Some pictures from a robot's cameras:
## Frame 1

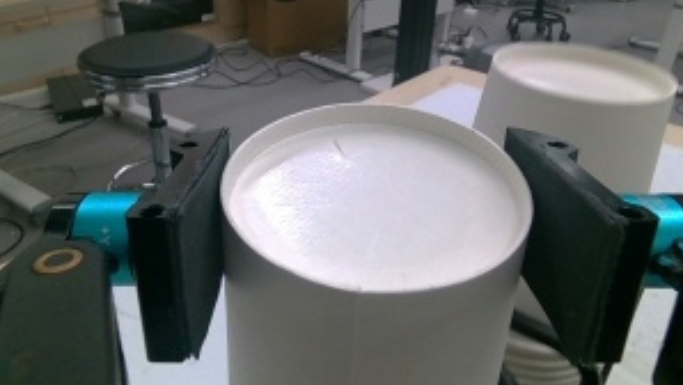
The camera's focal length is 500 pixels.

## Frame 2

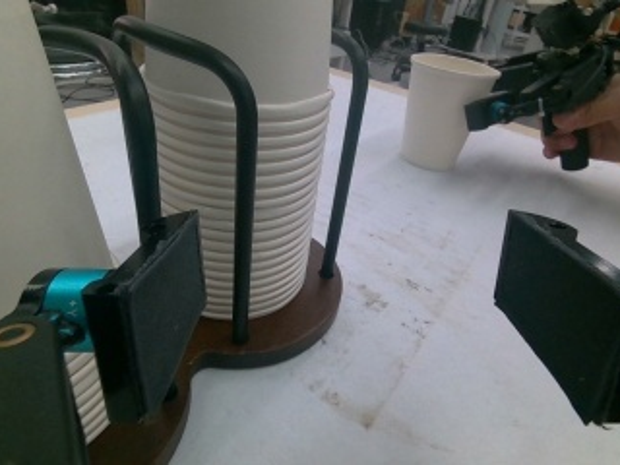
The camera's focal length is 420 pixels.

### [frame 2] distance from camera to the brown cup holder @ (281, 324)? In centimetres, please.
19.7 cm

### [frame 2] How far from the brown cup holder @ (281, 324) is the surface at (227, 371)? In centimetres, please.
3.2 cm

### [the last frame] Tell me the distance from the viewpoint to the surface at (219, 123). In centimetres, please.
14.0 cm

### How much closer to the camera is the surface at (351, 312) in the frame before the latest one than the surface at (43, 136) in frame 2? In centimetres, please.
2.8 cm

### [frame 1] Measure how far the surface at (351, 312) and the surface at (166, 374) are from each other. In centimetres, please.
26.2 cm

